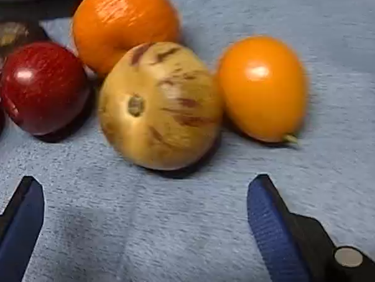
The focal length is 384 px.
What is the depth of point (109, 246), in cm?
12.7
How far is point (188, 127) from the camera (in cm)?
12.0
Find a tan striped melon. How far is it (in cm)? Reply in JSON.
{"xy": [161, 107], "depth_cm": 12.1}
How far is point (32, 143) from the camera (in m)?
0.164
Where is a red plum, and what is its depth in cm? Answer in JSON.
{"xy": [45, 87], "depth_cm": 14.4}
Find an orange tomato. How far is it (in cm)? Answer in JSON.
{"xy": [262, 87], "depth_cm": 12.5}
